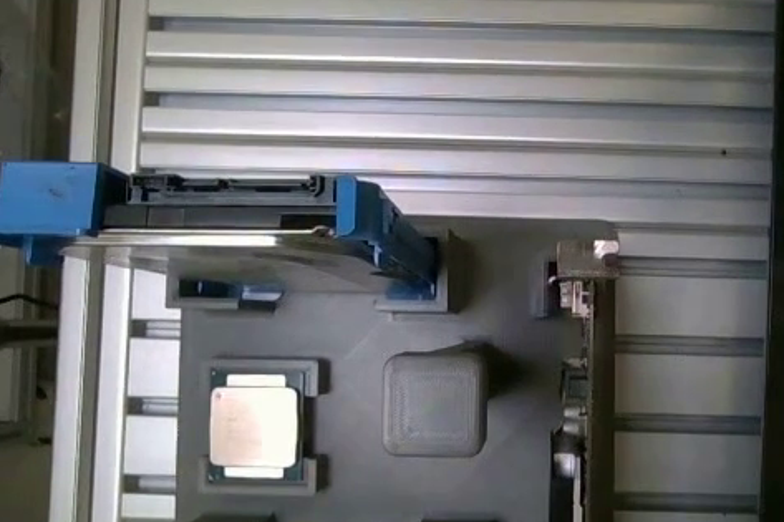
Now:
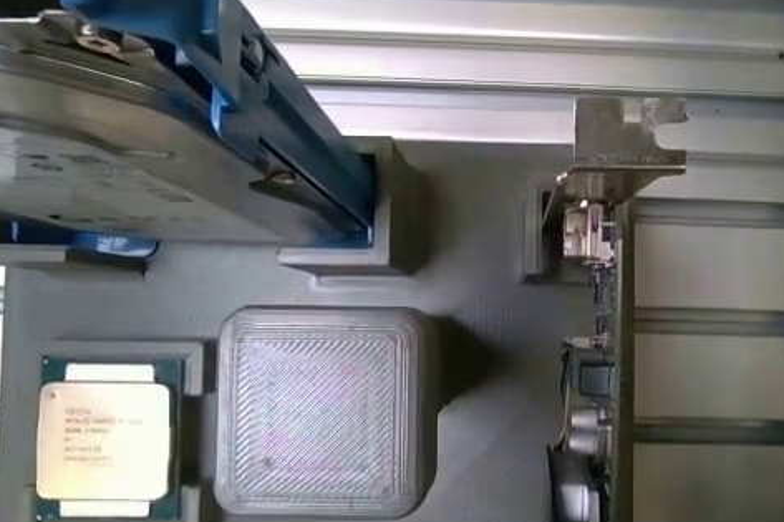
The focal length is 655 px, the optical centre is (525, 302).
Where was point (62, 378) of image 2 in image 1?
[224, 384]
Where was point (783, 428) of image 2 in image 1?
[721, 421]
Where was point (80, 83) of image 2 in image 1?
[320, 249]
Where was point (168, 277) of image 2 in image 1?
[290, 314]
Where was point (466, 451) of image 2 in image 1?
[496, 436]
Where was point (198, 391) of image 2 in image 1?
[314, 394]
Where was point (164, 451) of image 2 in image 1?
[293, 434]
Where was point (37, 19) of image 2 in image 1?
[312, 230]
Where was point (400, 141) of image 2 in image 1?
[450, 222]
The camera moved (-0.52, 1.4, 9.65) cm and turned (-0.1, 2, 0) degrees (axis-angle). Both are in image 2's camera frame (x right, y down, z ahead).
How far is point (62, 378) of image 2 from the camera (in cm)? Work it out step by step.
Same point in image 1: (224, 384)
Lens distortion: small
With the camera's turn undone = (224, 384) rotated by (0.1, -2, 0) degrees = (196, 384)
Shift in x = 196 − 62 = 134 px
Pixels from centre = 196 − 525 = -329 px
Depth = (focal length × move right − pixels from centre × move ahead) / shift = (655 × (-0.52) − (-329) × 9.65) / 134 = (-340.6 − (-3174.85)) / 134 = 2834.25 / 134 = 21.2 cm
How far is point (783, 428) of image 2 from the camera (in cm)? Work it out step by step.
Same point in image 1: (721, 421)
Lens distortion: small
With the camera's turn undone = (721, 421) rotated by (0.1, -2, 0) degrees = (696, 419)
Shift in x = 696 − 783 = -87 px
Pixels from centre = 696 − 525 = 171 px
Depth = (focal length × move right − pixels from centre × move ahead) / shift = (655 × (-0.52) − 171 × 9.65) / (-87) = (-340.6 − 1650.15) / (-87) = -1990.75 / (-87) = 22.9 cm
